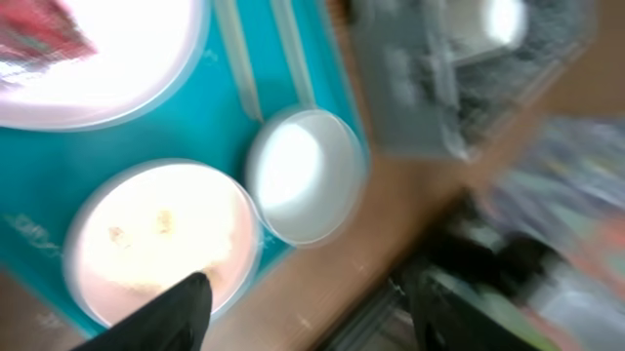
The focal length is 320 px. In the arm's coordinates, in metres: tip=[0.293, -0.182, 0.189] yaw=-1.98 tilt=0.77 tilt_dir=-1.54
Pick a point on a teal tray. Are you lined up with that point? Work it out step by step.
Teal tray: at (198, 128)
Where the gripper would land if it went straight down: (150, 191)
Gap right in the picture ≈ 0.044 m
Gap up in the picture ≈ 0.045 m
Picture right, in the arm's axes = (cos(yaw), sin(yaw)) = (cos(-1.98), sin(-1.98)) = (-0.398, -0.917)
Picture up, in the arm's axes = (-sin(yaw), cos(yaw)) = (0.917, -0.398)
Move = gap right × picture right + gap up × picture up = 0.044 × (-0.398, -0.917) + 0.045 × (0.917, -0.398) = (0.024, -0.058) m
Goal = tip + move = (0.293, -0.182) + (0.024, -0.058) = (0.317, -0.240) m
Length of the move = √(0.024² + (-0.058)²) = 0.063 m
Lined up (within 0.02 m)? 0.063 ≥ 0.02, so no
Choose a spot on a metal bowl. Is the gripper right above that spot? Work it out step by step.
Metal bowl: at (307, 170)
Where the gripper would land if it went straight down: (150, 191)
Gap right in the picture ≈ 0.153 m
Gap up in the picture ≈ 0.002 m
Picture right, in the arm's axes = (cos(yaw), sin(yaw)) = (cos(-1.98), sin(-1.98)) = (-0.398, -0.917)
Picture up, in the arm's axes = (-sin(yaw), cos(yaw)) = (0.917, -0.398)
Move = gap right × picture right + gap up × picture up = 0.153 × (-0.398, -0.917) + 0.002 × (0.917, -0.398) = (-0.059, -0.141) m
Goal = tip + move = (0.293, -0.182) + (-0.059, -0.141) = (0.234, -0.323) m
Length of the move = √((-0.059)² + (-0.141)²) = 0.153 m
Lined up (within 0.02 m)? 0.153 ≥ 0.02, so no
